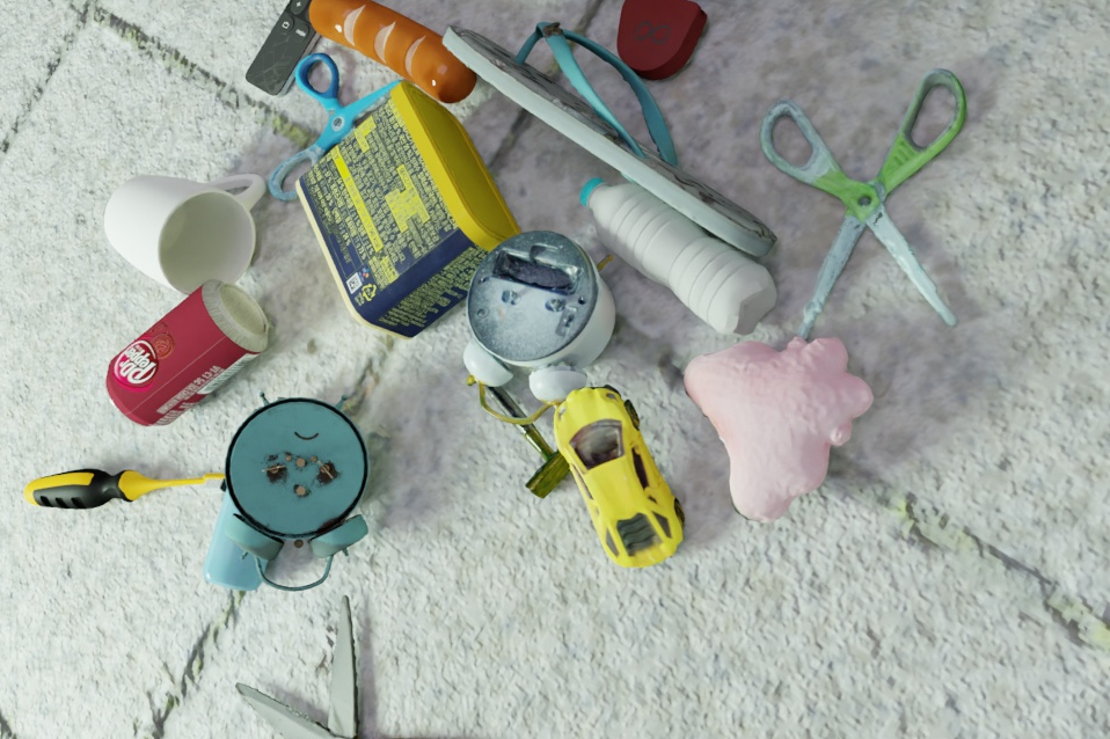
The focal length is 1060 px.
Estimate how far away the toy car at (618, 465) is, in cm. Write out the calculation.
Endpoints: (575, 390), (659, 562)
Real size ~ 10.8 cm
Apparent size = sqrt((659 - 575)**2 + (562 - 390)**2) = 191 px
Distance = focal length * real size / apparent size = 1060 * 10.8 / 191 = 59.9 cm
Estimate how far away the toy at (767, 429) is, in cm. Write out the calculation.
Endpoints: (709, 353), (778, 518)
Real size ~ 9.6 cm
Apparent size = sqrt((778 - 709)**2 + (518 - 353)**2) = 179 px
Distance = focal length * real size / apparent size = 1060 * 9.6 / 179 = 56.8 cm
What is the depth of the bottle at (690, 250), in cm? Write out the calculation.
Endpoints: (585, 184), (763, 317)
Real size ~ 13.0 cm
Apparent size = sqrt((763 - 585)**2 + (317 - 184)**2) = 222 px
Distance = focal length * real size / apparent size = 1060 * 13.0 / 222 = 62.1 cm
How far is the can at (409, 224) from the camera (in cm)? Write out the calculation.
Endpoints: (340, 295), (481, 157)
Real size ~ 13.0 cm
Apparent size = sqrt((481 - 340)**2 + (295 - 157)**2) = 197 px
Distance = focal length * real size / apparent size = 1060 * 13.0 / 197 = 69.9 cm
